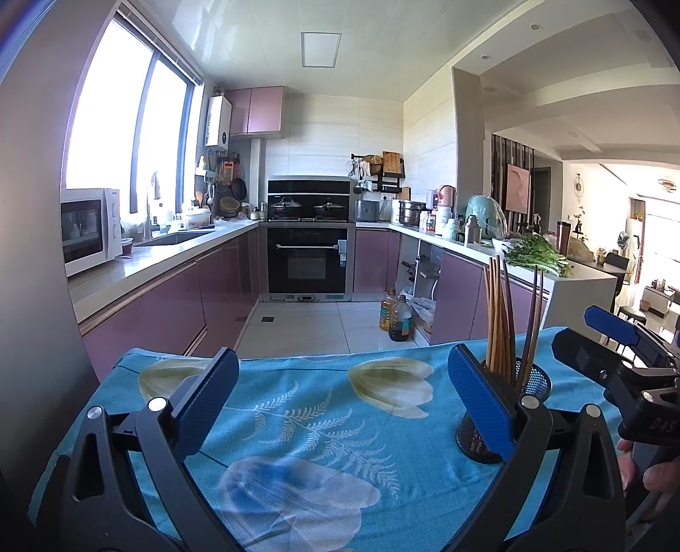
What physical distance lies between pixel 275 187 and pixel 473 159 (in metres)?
1.975

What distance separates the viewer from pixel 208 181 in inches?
82.03

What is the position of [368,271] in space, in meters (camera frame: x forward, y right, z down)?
(2.564, 0.256, -0.024)

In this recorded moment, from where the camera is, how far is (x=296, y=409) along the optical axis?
288 mm

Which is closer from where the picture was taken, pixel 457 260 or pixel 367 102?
pixel 457 260

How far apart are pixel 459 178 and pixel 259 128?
78.54 inches

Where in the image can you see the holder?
(476,439)

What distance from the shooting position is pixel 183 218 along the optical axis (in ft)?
5.795

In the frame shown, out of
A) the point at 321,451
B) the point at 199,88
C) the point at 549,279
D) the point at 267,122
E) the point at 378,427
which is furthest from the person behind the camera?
the point at 267,122

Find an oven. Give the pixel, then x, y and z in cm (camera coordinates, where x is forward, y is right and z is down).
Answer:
[308,263], at (247.2, -32.0, -9.9)

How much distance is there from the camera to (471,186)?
1759mm

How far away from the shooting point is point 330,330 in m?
2.035

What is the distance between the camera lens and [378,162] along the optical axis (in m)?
2.760

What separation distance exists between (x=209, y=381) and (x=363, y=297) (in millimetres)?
2568

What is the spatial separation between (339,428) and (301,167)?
2.860 m

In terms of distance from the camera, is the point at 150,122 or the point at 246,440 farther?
the point at 150,122

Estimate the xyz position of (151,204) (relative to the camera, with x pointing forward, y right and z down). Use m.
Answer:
(1.248, -1.171, -0.431)

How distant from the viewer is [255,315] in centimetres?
219.6

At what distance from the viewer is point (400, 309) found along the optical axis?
189.5cm
